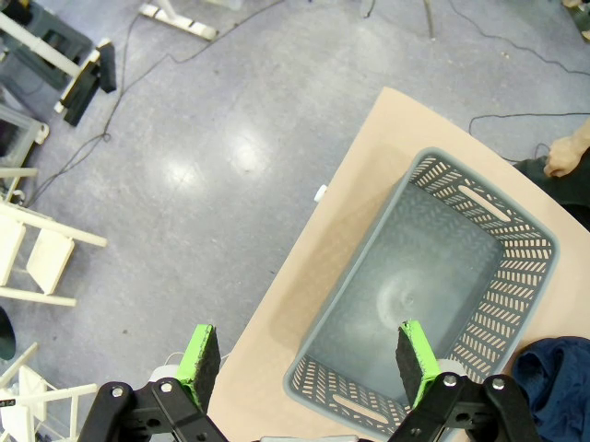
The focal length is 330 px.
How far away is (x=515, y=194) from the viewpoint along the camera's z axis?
433 millimetres

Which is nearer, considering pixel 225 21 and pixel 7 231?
pixel 7 231

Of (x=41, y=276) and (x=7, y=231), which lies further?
(x=41, y=276)

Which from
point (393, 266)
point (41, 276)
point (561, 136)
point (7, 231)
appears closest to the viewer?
point (393, 266)

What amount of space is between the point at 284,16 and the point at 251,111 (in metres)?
0.513

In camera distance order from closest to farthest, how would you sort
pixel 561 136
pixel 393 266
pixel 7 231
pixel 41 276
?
pixel 393 266
pixel 7 231
pixel 41 276
pixel 561 136

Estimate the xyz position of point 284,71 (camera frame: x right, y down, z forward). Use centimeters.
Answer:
(-4.9, -65.1, 133.1)

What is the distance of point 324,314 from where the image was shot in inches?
12.88

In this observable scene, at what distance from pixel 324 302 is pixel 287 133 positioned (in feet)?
3.320

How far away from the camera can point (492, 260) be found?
1.410 feet

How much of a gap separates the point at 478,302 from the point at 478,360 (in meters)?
0.101

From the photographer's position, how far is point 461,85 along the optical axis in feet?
4.244

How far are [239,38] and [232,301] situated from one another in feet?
3.799

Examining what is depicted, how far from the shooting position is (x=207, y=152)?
1.335 meters

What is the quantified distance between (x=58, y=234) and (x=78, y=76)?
0.806 m

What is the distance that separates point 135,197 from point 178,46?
0.738m

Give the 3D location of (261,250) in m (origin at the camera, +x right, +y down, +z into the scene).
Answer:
(-0.135, 0.107, 1.305)

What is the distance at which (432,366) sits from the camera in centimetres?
9.9

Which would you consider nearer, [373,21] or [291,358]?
[291,358]

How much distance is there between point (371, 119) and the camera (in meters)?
0.449

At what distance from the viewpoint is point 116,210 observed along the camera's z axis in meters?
1.347

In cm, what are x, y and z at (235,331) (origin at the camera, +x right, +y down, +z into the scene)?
(-24.4, 43.6, 129.5)

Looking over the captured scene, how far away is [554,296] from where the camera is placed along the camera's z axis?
0.423m
